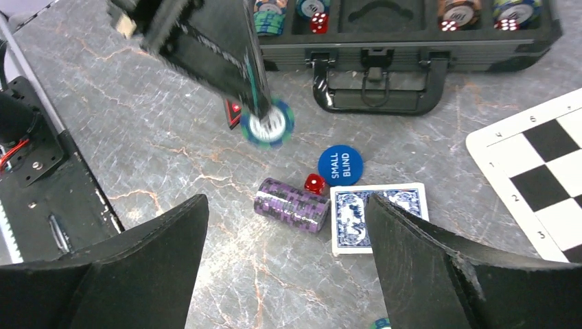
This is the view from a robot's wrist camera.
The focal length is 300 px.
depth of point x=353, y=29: 13.3 in.
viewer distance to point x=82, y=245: 13.7 in.
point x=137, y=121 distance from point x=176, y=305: 14.1 in.
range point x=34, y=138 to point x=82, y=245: 7.3 in.
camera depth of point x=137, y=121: 15.8 in.
